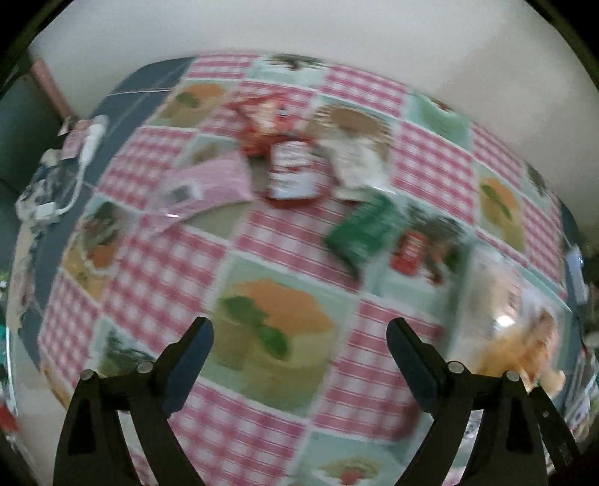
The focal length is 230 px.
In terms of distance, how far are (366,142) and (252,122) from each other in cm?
13.3

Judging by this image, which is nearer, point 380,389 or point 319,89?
point 380,389

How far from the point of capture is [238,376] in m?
0.172

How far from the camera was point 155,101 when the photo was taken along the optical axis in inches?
11.07

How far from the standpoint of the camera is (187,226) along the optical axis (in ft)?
0.689

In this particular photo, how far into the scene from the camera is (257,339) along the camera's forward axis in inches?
7.15

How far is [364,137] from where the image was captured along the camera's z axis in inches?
9.66

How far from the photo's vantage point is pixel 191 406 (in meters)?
0.160

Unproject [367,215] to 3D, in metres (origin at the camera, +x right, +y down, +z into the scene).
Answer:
(0.059, -0.036, 0.189)

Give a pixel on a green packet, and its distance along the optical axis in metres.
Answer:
(365, 232), 0.184 metres

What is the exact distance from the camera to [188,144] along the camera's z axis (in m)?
0.243

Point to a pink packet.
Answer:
(210,183)

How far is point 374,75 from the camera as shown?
0.849 feet

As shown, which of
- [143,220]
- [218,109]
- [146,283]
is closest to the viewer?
[146,283]

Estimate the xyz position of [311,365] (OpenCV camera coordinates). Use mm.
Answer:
(11, 90, 176)

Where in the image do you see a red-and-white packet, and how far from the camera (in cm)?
[292,172], 20.1 cm

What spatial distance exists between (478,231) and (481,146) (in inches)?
6.25

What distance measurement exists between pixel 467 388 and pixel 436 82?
429 mm

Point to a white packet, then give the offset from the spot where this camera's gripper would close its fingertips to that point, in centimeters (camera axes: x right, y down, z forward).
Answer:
[356, 165], offset (5.8, -12.6, 8.1)

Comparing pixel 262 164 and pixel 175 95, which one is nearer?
pixel 262 164

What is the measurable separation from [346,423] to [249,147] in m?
0.285

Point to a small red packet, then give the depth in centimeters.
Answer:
(410,251), 19.3 centimeters
